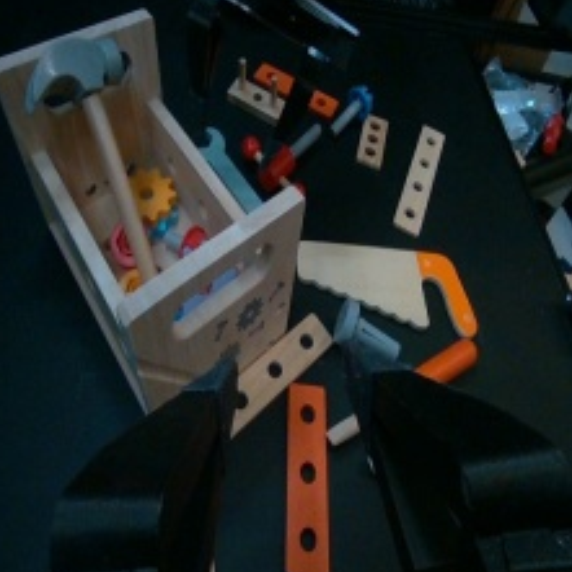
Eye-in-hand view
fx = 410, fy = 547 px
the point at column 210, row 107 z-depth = 490 mm
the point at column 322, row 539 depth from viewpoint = 280 mm
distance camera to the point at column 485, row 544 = 70 mm
